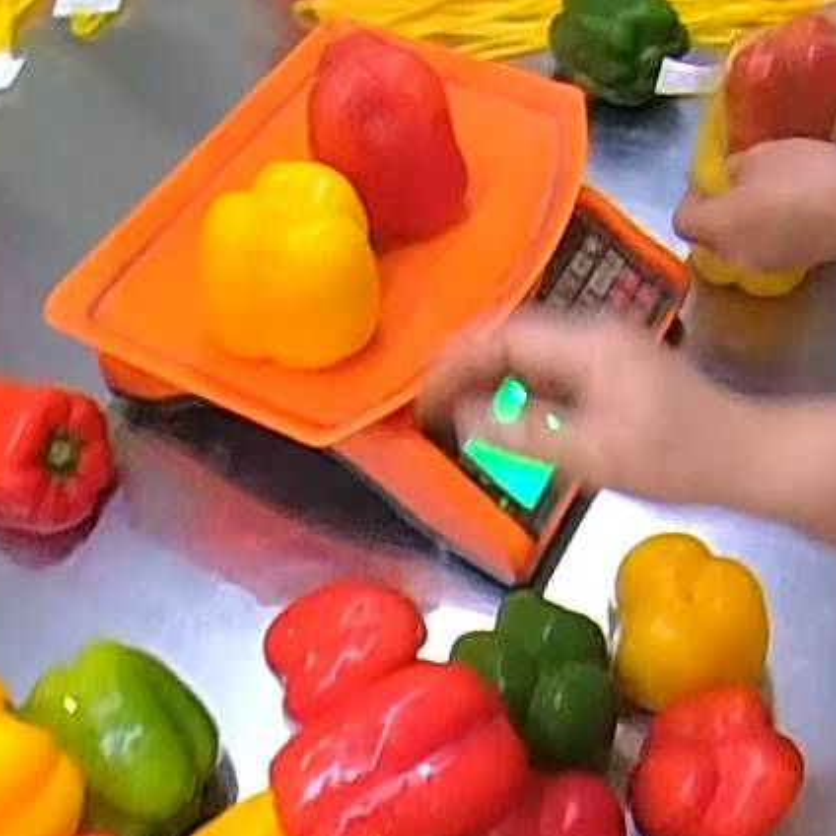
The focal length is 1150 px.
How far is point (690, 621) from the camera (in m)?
0.523
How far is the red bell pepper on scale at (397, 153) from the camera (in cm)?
61.0
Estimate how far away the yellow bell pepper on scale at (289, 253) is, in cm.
56.4
